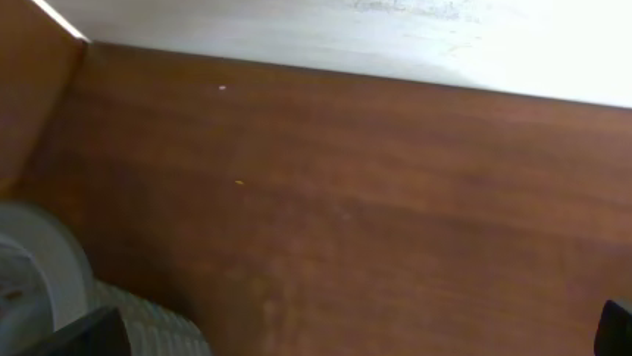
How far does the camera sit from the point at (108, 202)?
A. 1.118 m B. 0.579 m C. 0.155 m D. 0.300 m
B.
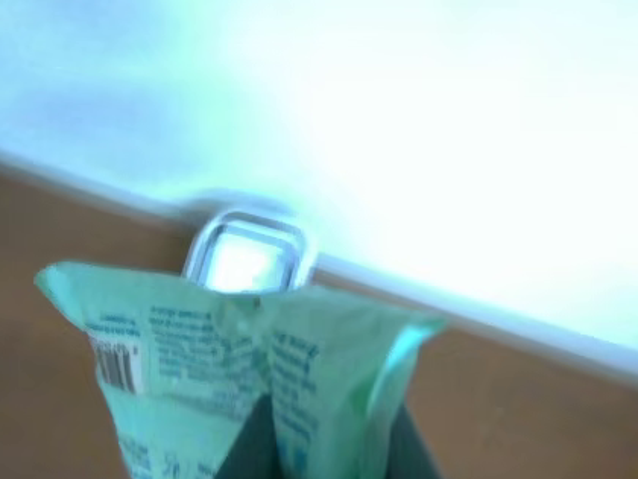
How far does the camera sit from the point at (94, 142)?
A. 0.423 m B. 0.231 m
A.
